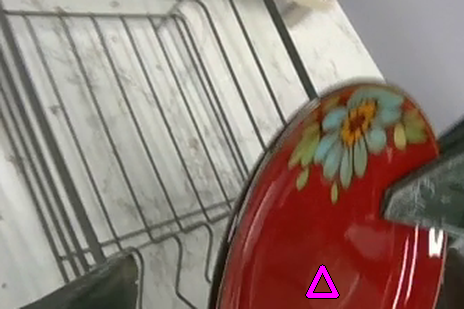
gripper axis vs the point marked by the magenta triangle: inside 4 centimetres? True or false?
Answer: false
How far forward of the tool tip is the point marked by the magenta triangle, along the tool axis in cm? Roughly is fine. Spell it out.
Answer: four centimetres
